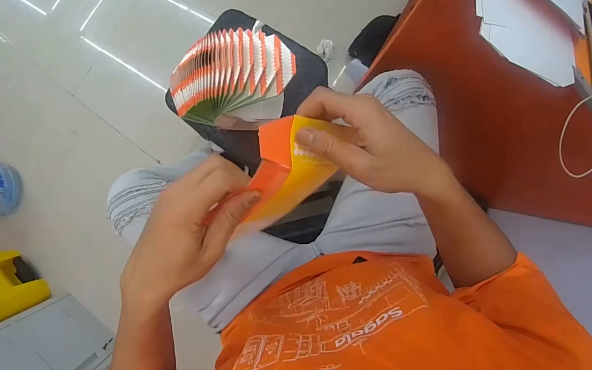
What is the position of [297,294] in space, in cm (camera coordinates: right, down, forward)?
(0.7, 15.8, 46.3)

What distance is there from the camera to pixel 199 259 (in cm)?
25.3

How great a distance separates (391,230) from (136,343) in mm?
427

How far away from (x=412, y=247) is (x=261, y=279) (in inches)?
10.20

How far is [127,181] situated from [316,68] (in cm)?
45.2

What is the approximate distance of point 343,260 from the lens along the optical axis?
519mm

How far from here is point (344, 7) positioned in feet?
4.50

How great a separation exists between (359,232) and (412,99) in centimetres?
24.9

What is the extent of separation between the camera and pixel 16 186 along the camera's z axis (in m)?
1.08

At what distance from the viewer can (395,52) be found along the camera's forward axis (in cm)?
63.1

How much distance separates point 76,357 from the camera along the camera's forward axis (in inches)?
32.58

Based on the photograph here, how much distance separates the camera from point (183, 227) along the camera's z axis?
0.780ft

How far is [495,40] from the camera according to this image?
30.9 centimetres

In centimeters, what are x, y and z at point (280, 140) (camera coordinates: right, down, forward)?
(-1.3, -3.8, 27.7)

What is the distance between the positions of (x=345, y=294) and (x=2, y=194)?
1399 millimetres

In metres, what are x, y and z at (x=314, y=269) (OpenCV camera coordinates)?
(0.033, 0.136, 0.524)

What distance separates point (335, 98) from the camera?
0.862 ft
